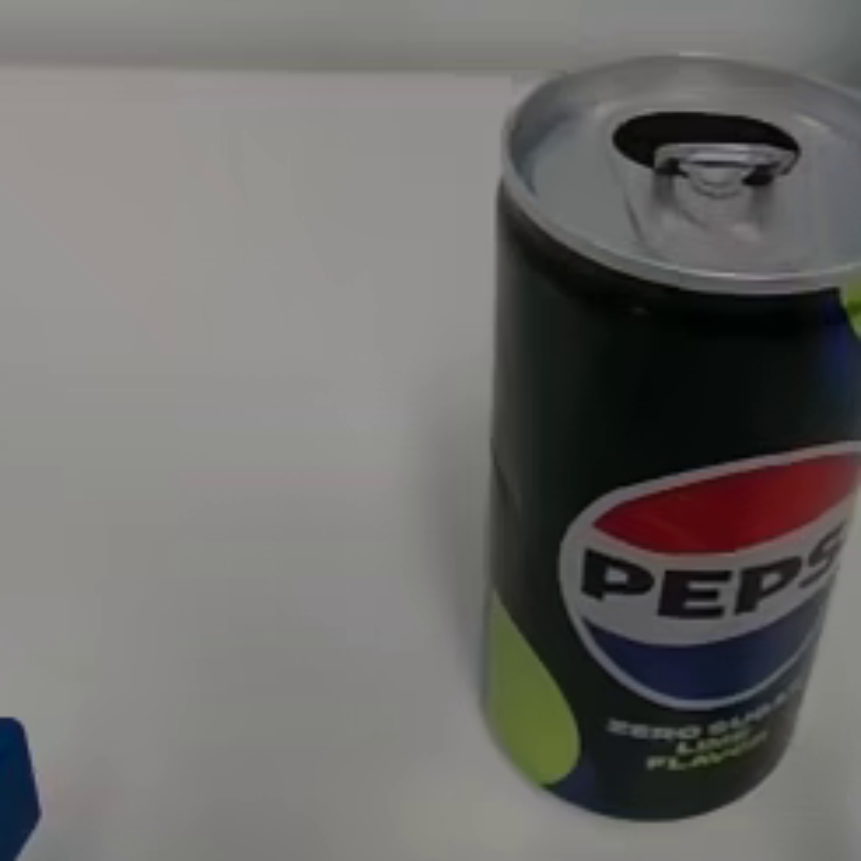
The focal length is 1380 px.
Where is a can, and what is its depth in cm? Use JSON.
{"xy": [705, 442], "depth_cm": 15.9}
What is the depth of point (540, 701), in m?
0.200
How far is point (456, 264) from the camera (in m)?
0.327
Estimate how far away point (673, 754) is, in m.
0.196
